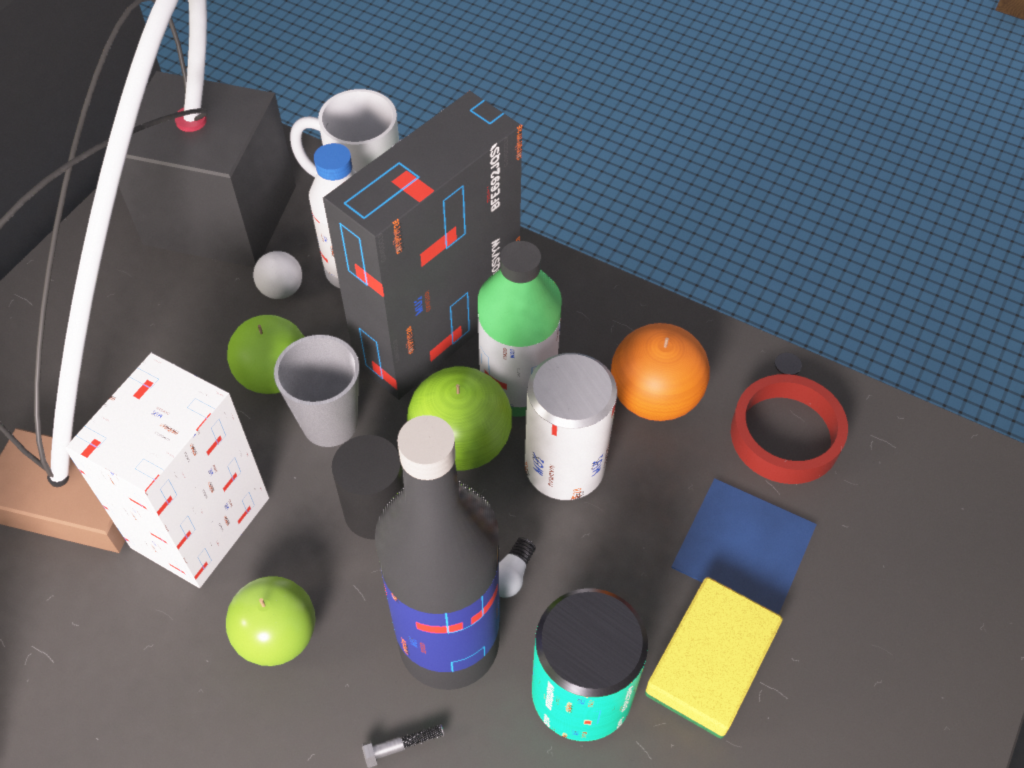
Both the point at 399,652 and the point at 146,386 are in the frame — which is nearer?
the point at 146,386

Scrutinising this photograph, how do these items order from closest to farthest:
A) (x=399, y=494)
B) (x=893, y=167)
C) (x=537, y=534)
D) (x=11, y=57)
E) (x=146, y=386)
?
(x=399, y=494)
(x=146, y=386)
(x=537, y=534)
(x=11, y=57)
(x=893, y=167)

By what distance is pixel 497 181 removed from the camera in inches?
33.99

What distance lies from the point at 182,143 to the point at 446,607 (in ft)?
1.624

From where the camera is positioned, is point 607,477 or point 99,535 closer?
point 99,535

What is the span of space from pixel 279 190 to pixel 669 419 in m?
0.426

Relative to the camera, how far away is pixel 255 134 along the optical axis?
3.172ft

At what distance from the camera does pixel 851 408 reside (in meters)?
0.958

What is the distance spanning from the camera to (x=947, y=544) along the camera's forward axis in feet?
2.918

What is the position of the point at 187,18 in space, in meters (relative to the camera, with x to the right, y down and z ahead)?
(-0.748, -0.843, 2.579)

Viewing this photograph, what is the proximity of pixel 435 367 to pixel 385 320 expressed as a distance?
12.0 centimetres

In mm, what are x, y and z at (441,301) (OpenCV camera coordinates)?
(-57, -67, 911)

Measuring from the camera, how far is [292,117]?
2.406 m

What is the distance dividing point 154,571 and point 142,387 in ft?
0.575

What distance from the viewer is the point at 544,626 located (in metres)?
0.735

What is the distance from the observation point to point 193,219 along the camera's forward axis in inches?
39.21

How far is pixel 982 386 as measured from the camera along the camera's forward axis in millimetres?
2042
